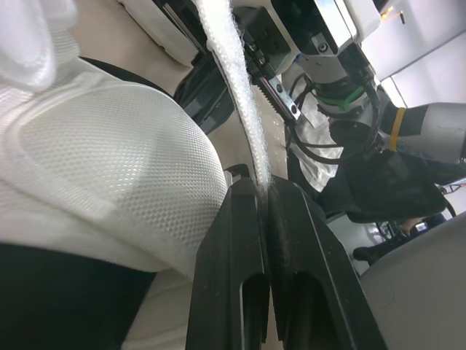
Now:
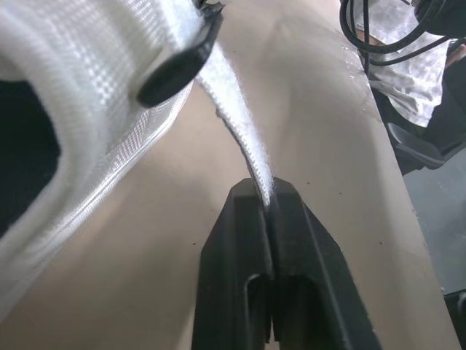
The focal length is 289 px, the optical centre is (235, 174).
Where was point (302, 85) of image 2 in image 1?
[234, 157]
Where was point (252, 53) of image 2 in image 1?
hidden
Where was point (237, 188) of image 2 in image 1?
on the gripper
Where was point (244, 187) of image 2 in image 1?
on the gripper
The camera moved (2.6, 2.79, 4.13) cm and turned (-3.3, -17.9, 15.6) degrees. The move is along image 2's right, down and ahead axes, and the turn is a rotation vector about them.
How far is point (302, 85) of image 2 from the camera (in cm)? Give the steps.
In image 1: (234, 157)
Lens distortion: small
With the camera's turn undone = (234, 157) rotated by (3.3, 17.9, -15.6) degrees = (319, 127)
Disparity in y = 127 - 85 = 42 px
Pixels from centre = 127 - 174 = -47 px
Depth = (focal length · move down - pixels from centre · move ahead) / disparity = (289 · 2.79 - (-47) · 4.13) / 42 = (806.31 - (-194.11)) / 42 = 1000.42 / 42 = 23.8 cm
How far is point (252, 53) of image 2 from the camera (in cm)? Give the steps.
In image 1: hidden, so can't triangulate
Depth by eye ≈ 23.4 cm
